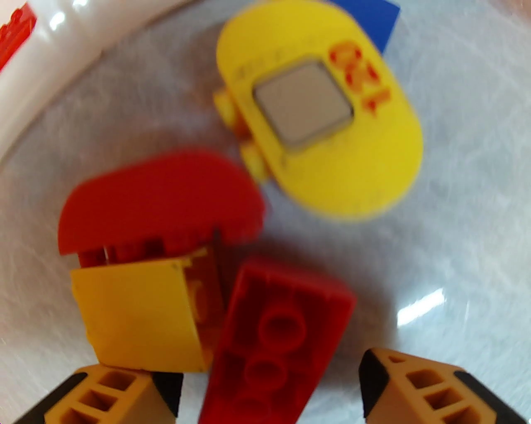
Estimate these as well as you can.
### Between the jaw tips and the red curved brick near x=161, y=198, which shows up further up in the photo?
the red curved brick near x=161, y=198

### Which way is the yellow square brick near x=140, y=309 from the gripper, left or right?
left

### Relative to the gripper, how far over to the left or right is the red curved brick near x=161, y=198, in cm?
left 2

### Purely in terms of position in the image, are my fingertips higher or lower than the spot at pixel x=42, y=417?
higher

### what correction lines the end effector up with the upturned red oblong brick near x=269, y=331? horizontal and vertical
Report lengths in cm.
right 1 and up 2

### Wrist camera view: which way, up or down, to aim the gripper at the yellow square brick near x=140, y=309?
up

